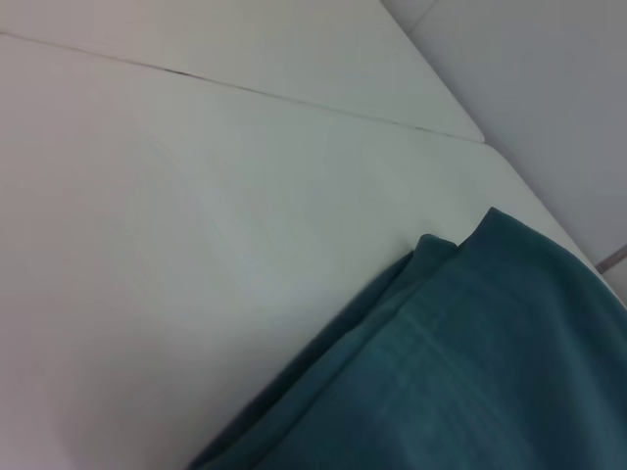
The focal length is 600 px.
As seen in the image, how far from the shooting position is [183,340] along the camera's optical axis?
0.230m

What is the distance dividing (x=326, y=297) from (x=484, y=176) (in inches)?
14.42

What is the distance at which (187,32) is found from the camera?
396 millimetres

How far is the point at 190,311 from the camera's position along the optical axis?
0.242 metres

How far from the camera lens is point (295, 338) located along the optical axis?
0.890 feet

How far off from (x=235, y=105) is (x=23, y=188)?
0.172 m

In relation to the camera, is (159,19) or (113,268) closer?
(113,268)

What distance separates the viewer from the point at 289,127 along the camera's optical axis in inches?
15.87

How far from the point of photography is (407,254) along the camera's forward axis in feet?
1.237

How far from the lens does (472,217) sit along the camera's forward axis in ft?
1.691

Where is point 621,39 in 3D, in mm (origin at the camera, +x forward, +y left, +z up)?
(641, -334, 213)

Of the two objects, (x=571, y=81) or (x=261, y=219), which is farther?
(x=571, y=81)

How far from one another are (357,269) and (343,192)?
0.070 meters

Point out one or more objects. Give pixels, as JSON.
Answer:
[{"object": "shirt", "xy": [470, 372]}]

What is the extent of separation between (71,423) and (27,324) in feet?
0.117

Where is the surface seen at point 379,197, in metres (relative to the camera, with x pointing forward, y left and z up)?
(0.424, -0.051, 0.030)

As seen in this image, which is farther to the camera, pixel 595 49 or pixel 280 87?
pixel 595 49

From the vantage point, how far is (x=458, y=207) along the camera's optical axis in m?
0.511
